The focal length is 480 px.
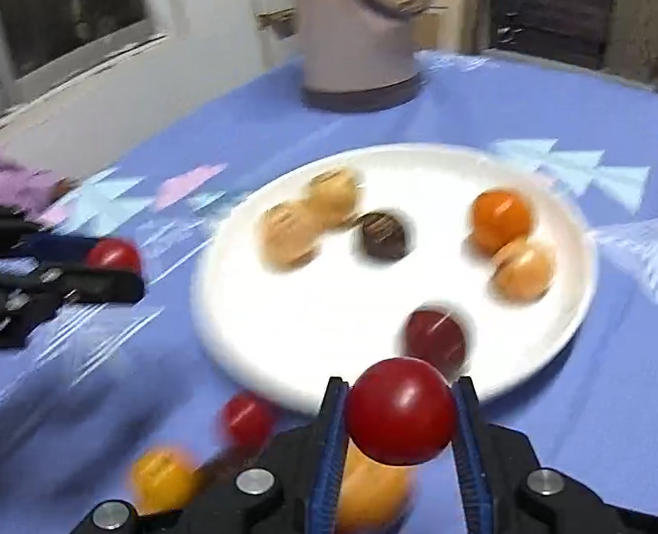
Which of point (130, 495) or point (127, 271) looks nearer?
point (127, 271)

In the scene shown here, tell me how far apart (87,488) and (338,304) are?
0.657 ft

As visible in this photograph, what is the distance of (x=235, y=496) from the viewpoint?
7.4cm

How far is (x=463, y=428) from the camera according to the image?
9.6cm

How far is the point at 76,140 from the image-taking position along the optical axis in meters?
1.24

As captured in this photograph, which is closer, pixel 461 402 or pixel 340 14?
pixel 461 402

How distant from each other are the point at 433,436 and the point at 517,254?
0.20 meters

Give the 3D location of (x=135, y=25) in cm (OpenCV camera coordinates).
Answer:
(-65.8, -78.0, 132.5)

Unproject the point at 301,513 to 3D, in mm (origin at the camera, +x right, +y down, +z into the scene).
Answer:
(-6, 42, 73)

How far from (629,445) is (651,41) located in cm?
133.9

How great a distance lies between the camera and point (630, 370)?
236 mm

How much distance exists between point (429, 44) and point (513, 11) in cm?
29.0

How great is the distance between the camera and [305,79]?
598 millimetres

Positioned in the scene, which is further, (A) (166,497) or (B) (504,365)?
(B) (504,365)

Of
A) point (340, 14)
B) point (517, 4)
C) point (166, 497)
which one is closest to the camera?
point (166, 497)

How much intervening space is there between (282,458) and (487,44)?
158.1cm

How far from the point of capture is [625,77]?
3.734 ft

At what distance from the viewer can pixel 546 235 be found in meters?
0.31

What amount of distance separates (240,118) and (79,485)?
49.3 centimetres

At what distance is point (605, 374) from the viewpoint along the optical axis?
0.781 feet

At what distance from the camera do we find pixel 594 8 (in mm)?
1071

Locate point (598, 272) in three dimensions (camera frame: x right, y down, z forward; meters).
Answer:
(0.191, 0.004, 0.301)

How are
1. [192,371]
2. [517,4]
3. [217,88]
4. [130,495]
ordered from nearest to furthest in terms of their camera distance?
[130,495] → [192,371] → [517,4] → [217,88]
